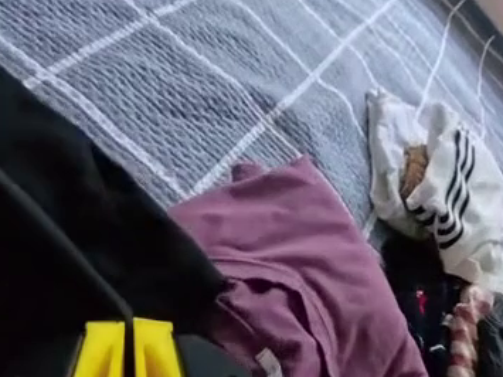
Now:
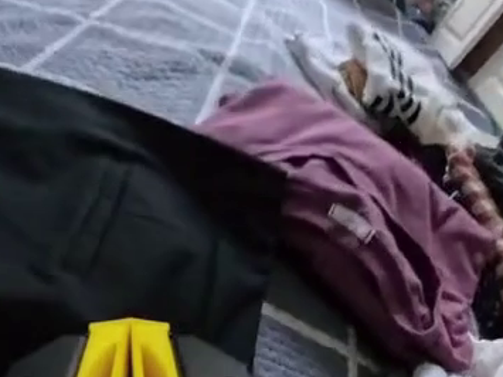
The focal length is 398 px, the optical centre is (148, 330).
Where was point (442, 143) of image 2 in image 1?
[466, 280]
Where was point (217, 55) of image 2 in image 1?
[269, 100]
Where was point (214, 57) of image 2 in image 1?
[265, 101]
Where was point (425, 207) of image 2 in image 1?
[384, 364]
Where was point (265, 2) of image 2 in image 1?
[373, 34]
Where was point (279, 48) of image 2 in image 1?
[352, 104]
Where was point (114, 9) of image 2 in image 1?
[186, 7]
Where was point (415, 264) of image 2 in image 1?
out of view
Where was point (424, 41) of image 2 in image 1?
out of view
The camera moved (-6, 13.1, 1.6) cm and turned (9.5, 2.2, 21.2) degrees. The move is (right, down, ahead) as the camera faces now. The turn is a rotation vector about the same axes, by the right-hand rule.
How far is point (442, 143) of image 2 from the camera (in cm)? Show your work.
Match in image 1: (466, 280)
Lens distortion: too large to triangulate
Depth by eye ~ 45.5 cm
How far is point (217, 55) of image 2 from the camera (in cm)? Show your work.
Match in image 1: (269, 100)
Lens distortion: too large to triangulate
Depth by eye ~ 47.2 cm
